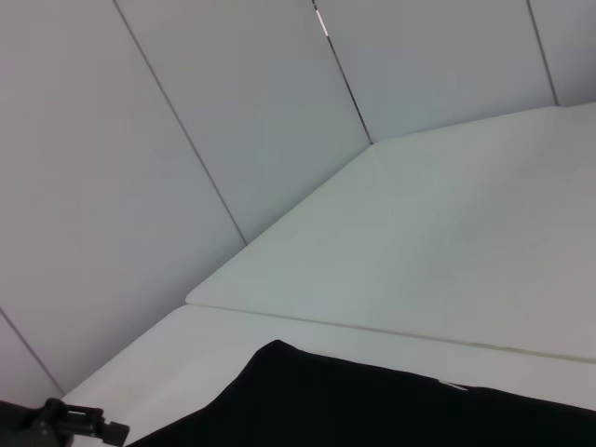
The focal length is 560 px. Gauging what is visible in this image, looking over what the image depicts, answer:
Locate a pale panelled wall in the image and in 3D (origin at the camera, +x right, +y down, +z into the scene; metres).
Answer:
(234,112), at (-0.123, -0.203, 1.010)

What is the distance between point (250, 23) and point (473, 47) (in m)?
0.389

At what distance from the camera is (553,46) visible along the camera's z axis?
88.5 cm

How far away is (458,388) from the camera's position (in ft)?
1.515

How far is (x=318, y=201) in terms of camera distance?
1.065 meters

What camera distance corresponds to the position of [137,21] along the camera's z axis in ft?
2.924

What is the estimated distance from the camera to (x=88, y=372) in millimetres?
892

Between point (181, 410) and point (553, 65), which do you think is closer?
point (181, 410)

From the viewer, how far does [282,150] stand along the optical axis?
3.552ft

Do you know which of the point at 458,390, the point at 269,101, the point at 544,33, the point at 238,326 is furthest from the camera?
the point at 269,101

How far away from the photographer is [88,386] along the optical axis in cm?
79.9

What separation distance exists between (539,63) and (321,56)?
40.9 cm

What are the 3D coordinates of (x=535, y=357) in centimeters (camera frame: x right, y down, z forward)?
(18.9, 10.7, 46.2)

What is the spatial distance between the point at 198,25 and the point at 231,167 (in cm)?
24.3

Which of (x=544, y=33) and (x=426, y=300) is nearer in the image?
(x=426, y=300)

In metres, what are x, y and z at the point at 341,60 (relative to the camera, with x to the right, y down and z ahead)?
(0.076, -0.331, 1.137)

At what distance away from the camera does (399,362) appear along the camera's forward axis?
0.533 m

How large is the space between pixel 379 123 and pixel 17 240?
0.717m
